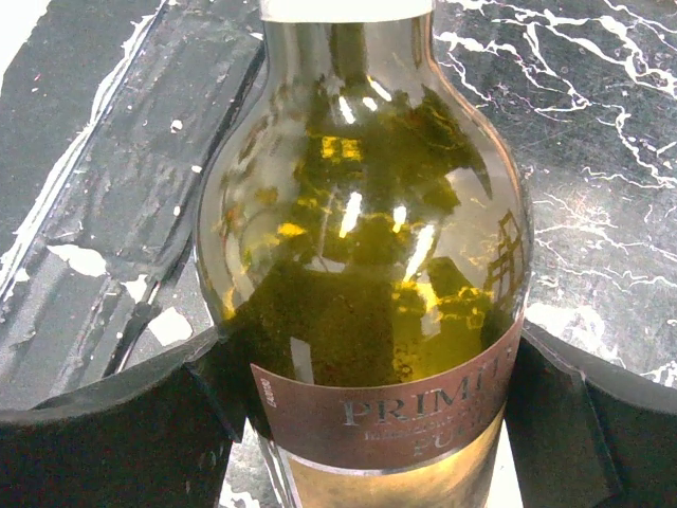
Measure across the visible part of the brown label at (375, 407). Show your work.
Physical span ≈ 5.2 cm
Opposite edges: (270, 427), (507, 384)
Span in pixels = √((507 - 270)² + (427 - 384)²) = 241 px
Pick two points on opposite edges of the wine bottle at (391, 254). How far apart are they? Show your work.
Physical span ≈ 6.4 cm
Opposite edges: (197, 254), (529, 254)
Span in pixels = 529 - 197 = 332 px
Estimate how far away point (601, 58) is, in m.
0.319
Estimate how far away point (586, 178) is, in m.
0.295
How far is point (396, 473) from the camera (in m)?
0.096
